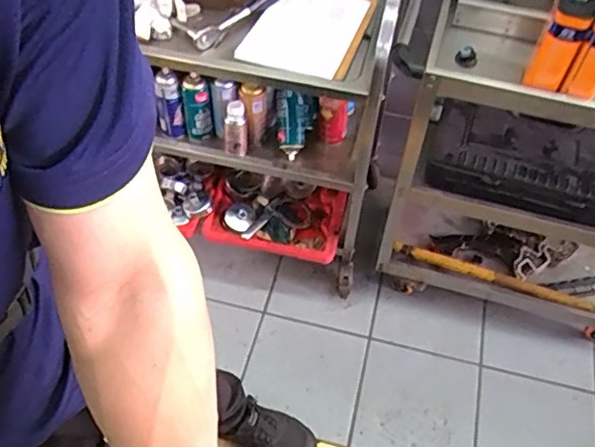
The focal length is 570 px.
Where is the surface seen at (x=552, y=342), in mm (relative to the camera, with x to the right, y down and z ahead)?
(732, 342, 1644)

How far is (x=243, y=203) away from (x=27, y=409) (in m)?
1.057

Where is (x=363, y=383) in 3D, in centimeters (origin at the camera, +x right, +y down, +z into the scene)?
(17.6, 42.7, 152.3)

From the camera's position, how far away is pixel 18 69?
252 millimetres

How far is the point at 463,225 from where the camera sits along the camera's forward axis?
1.697m

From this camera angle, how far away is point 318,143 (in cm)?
143.0

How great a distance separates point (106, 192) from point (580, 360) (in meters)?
1.636

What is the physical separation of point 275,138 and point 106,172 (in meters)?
1.126

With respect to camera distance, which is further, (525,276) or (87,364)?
(525,276)

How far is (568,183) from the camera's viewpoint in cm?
126.6

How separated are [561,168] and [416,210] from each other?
52.4cm

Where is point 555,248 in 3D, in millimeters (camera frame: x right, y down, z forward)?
(746, 71, 1657)

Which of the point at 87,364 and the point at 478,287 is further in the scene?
the point at 478,287

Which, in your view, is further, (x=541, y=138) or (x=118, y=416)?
(x=541, y=138)

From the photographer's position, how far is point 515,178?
128.8cm

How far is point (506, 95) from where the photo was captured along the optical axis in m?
1.073

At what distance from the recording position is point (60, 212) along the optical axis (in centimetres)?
29.3

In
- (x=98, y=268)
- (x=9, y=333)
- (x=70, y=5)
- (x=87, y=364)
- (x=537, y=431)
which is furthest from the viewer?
(x=537, y=431)

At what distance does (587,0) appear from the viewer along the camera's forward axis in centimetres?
94.5

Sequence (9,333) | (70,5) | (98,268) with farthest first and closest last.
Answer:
1. (9,333)
2. (98,268)
3. (70,5)

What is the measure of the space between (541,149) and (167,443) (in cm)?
118.8

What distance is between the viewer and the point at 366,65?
1182mm

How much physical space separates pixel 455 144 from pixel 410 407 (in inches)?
27.55
